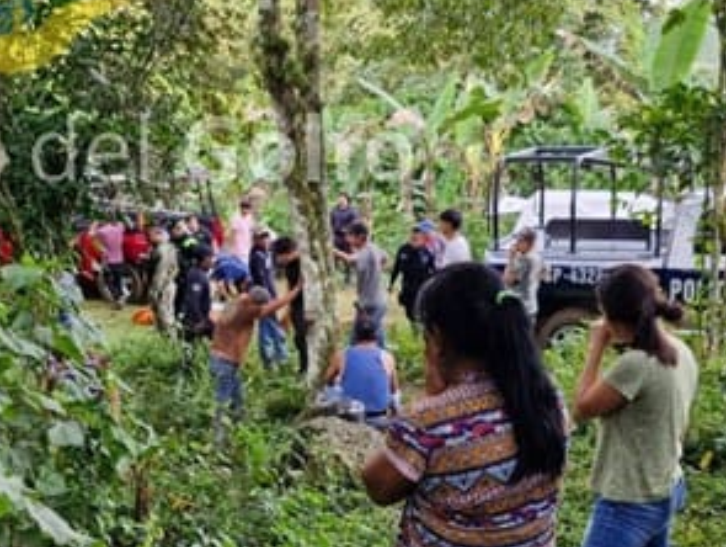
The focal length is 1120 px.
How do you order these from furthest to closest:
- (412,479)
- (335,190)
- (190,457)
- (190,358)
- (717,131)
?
(335,190)
(190,358)
(717,131)
(190,457)
(412,479)

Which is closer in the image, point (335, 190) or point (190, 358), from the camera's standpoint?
point (190, 358)

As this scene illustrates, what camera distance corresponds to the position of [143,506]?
515cm

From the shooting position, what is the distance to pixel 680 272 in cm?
989

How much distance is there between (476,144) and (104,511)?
49.3 ft

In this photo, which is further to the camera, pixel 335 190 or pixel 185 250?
pixel 335 190

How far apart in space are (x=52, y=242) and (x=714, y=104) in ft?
14.8

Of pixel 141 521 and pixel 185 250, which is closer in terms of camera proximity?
pixel 141 521

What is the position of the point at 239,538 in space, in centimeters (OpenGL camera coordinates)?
(-60, -128, -531)

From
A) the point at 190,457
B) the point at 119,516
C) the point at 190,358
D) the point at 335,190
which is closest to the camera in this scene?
the point at 119,516

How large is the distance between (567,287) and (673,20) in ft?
10.5

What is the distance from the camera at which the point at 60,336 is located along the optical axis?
11.3ft

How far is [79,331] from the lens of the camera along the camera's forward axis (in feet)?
13.3

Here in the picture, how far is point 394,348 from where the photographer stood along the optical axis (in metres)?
11.4

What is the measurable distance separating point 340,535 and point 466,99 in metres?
12.9

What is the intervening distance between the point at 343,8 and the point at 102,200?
8.01m

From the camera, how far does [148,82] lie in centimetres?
799

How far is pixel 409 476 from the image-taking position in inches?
100.0

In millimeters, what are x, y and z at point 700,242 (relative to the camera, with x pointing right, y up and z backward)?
(2689, 238, -8965)

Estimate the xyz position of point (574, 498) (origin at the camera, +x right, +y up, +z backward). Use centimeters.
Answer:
(124, -132, -644)

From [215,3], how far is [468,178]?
34.3 feet

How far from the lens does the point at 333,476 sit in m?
6.64

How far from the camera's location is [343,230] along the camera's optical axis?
13788 millimetres
